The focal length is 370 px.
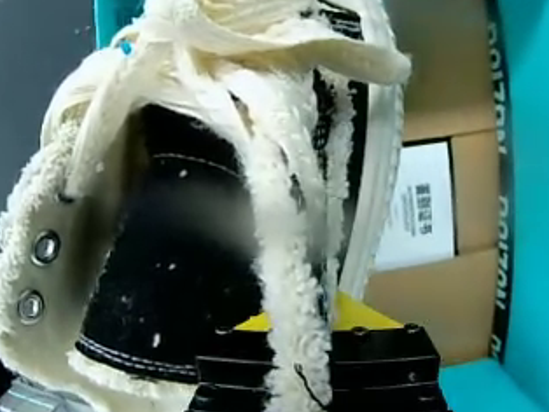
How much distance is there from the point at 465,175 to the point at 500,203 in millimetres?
43

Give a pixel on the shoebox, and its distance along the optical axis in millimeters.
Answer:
[548,149], 210 millimeters

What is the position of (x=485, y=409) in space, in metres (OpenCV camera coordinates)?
(0.188, 0.202, 0.269)

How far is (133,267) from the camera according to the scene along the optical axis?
10.6cm

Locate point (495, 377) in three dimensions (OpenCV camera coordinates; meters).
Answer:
(0.218, 0.187, 0.302)

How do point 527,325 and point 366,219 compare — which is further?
point 527,325

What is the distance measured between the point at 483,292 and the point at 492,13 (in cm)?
26.5

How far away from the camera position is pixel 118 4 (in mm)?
176

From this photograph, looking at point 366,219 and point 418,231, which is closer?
point 366,219

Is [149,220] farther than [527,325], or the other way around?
[527,325]

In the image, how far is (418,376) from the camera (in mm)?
76

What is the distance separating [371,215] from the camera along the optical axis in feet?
0.388

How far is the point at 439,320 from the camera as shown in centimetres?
33.2

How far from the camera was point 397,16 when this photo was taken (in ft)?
0.888

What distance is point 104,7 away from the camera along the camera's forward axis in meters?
0.166

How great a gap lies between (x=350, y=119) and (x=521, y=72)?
0.209m

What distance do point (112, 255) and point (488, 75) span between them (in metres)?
0.315

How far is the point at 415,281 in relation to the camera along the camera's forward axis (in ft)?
1.076

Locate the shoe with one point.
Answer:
(200, 220)
